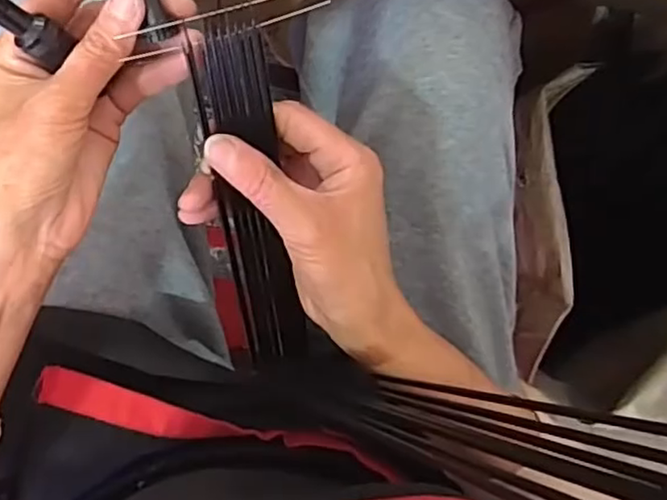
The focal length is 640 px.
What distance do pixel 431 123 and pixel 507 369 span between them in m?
0.189

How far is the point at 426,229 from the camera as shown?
0.426 metres

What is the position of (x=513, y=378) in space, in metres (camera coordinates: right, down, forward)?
(0.122, 0.084, 0.497)

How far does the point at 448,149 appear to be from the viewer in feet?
1.349

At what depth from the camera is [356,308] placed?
31.6cm

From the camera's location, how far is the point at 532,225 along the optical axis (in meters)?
0.706

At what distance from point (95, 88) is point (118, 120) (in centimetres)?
4.2

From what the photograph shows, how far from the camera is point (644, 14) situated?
901mm

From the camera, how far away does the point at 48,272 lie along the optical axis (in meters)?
0.281

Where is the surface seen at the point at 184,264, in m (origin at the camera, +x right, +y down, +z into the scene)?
(-0.101, 0.008, 0.427)

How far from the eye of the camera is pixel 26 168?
0.810ft

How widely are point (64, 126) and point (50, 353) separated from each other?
0.187 meters

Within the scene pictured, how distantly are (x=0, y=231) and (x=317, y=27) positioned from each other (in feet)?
0.958

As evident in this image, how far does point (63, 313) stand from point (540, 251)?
19.37 inches

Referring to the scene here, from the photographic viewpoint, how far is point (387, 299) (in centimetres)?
32.6

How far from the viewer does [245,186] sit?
11.60 inches

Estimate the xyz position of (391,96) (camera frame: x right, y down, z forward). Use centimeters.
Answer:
(3.6, -10.1, 41.1)

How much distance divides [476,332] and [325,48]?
224 millimetres
